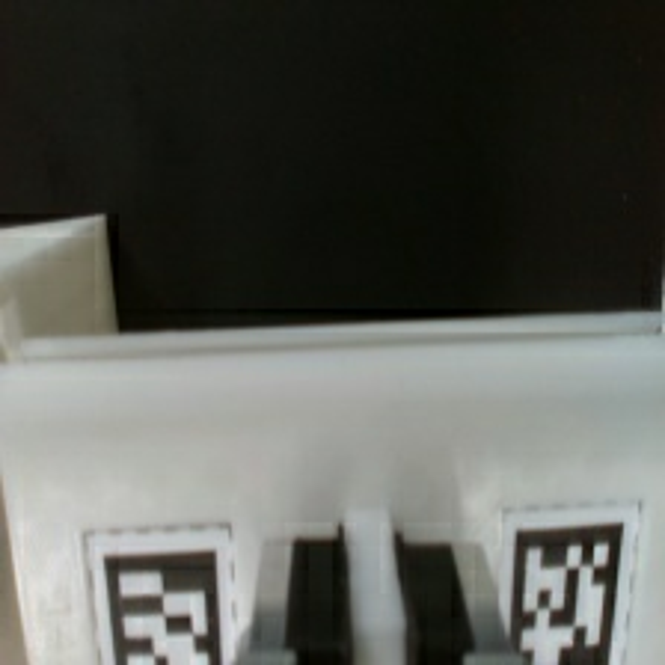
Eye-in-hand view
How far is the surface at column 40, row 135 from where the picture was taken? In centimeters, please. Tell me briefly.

The estimated depth of the surface at column 40, row 135 from the camera is 13.7 cm.

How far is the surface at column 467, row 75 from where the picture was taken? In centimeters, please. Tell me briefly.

The estimated depth of the surface at column 467, row 75 from the camera is 13.9 cm.

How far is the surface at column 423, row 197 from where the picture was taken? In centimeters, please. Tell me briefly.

The estimated depth of the surface at column 423, row 197 from the camera is 14.3 cm.

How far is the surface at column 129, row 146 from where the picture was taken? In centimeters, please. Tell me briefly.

The estimated depth of the surface at column 129, row 146 from the camera is 13.8 cm.

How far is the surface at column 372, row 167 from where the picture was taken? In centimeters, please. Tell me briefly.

The estimated depth of the surface at column 372, row 167 from the camera is 14.1 cm.

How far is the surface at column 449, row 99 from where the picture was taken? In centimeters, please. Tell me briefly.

The estimated depth of the surface at column 449, row 99 from the camera is 13.9 cm.

